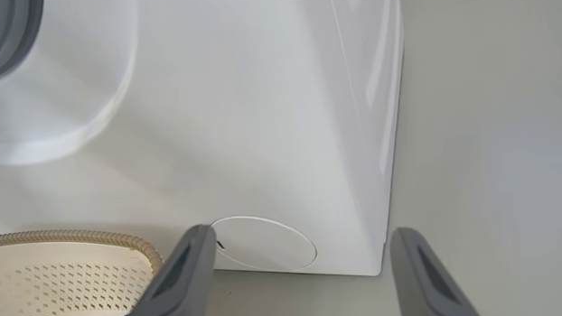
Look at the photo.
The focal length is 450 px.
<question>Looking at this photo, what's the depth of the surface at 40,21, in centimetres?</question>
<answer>29.8 cm</answer>
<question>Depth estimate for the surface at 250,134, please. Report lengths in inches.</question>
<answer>12.1 in</answer>
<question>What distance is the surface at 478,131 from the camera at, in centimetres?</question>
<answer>54.0 cm</answer>
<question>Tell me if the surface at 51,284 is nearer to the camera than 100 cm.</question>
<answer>yes</answer>
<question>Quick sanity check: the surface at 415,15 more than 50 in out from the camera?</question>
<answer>no</answer>
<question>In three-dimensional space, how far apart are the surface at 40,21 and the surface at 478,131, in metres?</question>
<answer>0.476 m</answer>
